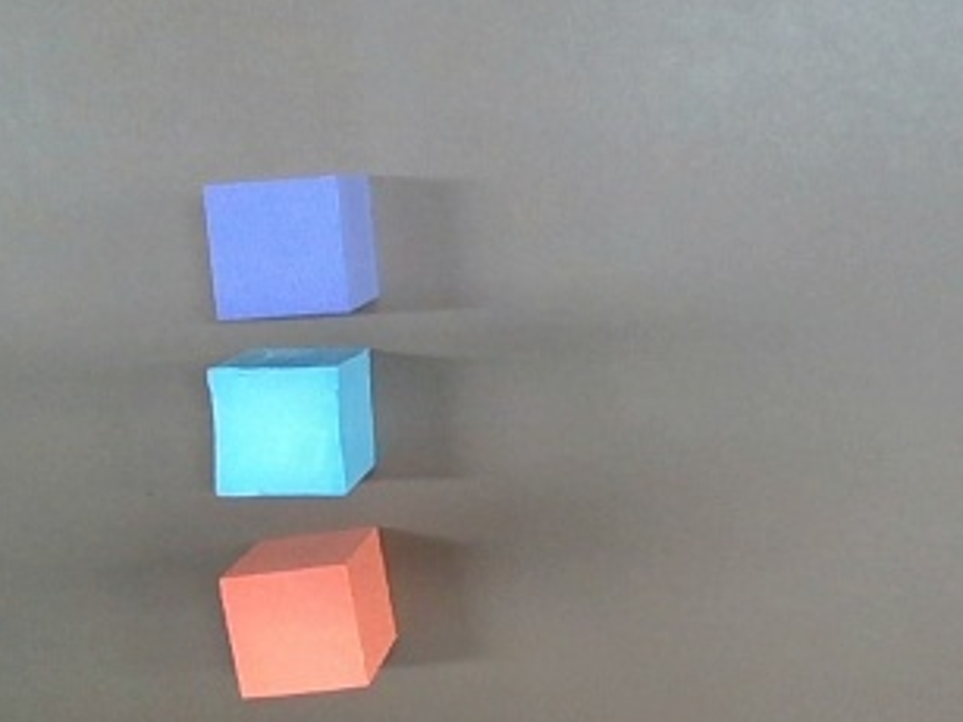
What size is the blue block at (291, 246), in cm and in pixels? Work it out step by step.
Physical size ~ 7.0 cm
Endpoints: (212, 254), (371, 240)
Apparent size = sqrt((371 - 212)**2 + (254 - 240)**2) = 160 px
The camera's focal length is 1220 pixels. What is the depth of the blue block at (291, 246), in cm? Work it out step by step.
Distance from the camera = focal length * physical size / apparent size = 1220 * 7.0 / 160 = 53.4 cm
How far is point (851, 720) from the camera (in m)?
0.622
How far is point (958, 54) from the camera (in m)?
0.561
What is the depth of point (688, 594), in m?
0.617
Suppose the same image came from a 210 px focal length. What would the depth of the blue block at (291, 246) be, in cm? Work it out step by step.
Distance from the camera = focal length * physical size / apparent size = 210 * 7.0 / 160 = 9.2 cm
